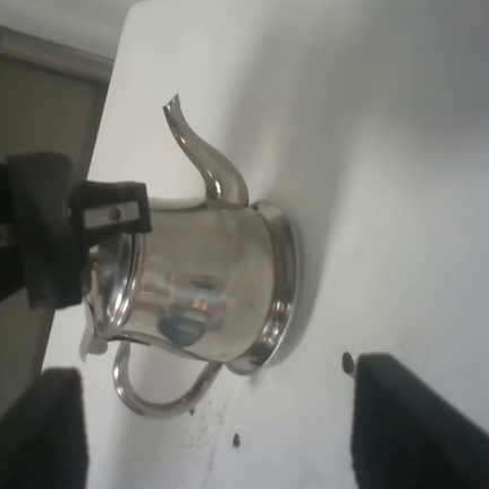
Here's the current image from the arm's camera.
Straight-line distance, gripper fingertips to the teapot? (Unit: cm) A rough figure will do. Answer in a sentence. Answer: The separation between the fingertips and the teapot measures 20 cm.
